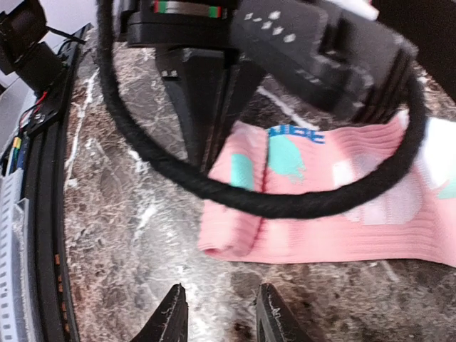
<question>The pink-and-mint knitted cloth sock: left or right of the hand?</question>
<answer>right</answer>
